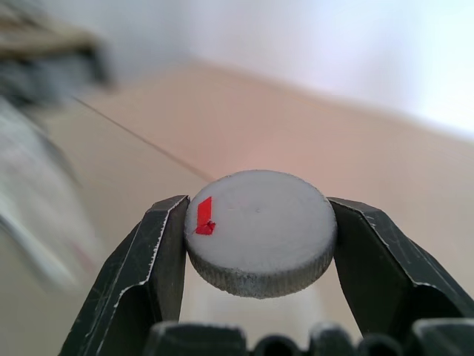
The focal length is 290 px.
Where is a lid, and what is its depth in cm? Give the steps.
Position in the image: (259, 230)
Edges: (184, 234), (335, 234)
Apparent span = 335 - 184 = 151 px
Real span ≈ 4.4 cm
Depth = focal length · real span / apparent span = 290 · 4.4 / 151 = 8.5 cm
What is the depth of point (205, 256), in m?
0.08
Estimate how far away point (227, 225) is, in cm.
8.8
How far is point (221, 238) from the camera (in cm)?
8.3
